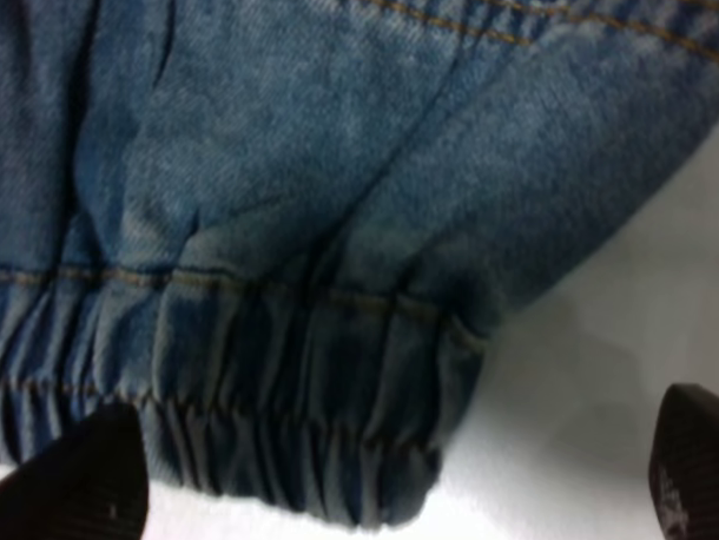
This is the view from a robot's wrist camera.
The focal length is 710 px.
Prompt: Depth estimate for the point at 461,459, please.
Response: 15.5 cm.

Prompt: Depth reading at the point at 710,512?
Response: 10.5 cm.

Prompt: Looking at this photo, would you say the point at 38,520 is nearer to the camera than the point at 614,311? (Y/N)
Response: Y.

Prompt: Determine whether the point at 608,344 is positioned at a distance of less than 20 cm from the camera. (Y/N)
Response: Y.

